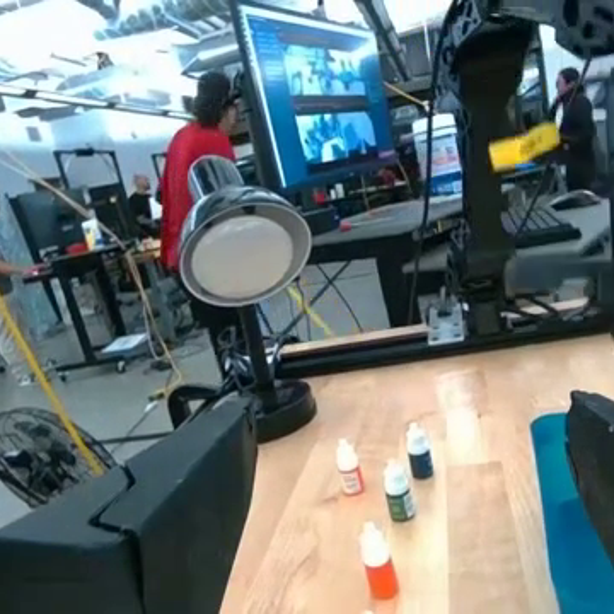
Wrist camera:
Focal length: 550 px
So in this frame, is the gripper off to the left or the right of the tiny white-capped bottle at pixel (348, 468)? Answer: right
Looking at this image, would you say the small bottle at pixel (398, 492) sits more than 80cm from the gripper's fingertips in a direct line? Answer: no
